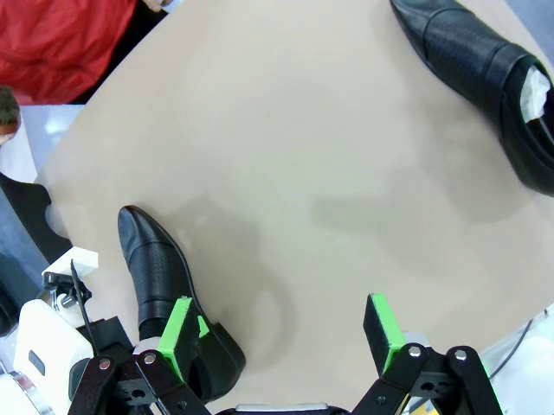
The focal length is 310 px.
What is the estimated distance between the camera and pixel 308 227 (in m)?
0.345

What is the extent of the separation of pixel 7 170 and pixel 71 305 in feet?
9.485

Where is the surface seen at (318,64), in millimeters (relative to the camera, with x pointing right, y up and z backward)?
(46, 165, -318)

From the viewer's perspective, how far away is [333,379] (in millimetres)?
356

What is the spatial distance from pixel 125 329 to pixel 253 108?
15.73 inches

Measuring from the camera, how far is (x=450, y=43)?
230 mm

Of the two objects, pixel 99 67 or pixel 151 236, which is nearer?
pixel 151 236

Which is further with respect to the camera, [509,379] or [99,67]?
[99,67]

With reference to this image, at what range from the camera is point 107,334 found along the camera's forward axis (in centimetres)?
21.4

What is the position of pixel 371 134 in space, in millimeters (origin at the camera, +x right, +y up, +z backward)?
(99, 83, -312)

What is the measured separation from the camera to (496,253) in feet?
0.931

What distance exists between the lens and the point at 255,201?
1.178 feet

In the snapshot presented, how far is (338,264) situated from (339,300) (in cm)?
4.3

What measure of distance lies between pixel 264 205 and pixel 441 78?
0.242 m

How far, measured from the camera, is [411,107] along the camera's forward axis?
296 millimetres

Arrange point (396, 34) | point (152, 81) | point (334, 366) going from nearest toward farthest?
point (396, 34)
point (334, 366)
point (152, 81)

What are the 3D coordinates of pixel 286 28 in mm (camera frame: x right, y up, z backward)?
(12, 216, -323)

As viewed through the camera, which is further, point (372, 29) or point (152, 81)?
point (152, 81)

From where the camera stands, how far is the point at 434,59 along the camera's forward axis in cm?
25.9

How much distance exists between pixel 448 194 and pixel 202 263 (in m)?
0.302

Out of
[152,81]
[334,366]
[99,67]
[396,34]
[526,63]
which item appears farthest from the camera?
[99,67]

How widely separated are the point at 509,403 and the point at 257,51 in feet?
2.029

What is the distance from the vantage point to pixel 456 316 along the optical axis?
30.4 cm
